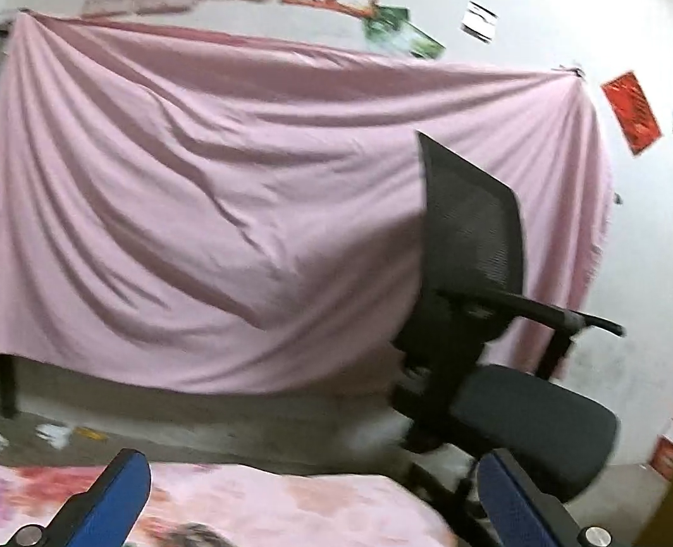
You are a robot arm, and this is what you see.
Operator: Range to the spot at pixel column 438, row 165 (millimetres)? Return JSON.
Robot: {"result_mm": 754}
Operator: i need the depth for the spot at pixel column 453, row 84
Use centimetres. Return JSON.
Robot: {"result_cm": 104}
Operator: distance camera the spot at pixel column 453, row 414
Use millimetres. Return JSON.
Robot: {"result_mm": 577}
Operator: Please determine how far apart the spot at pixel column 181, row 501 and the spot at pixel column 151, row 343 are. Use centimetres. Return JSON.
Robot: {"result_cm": 77}
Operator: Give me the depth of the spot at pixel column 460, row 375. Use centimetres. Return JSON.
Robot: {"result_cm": 55}
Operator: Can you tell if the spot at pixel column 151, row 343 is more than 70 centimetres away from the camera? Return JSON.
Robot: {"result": true}
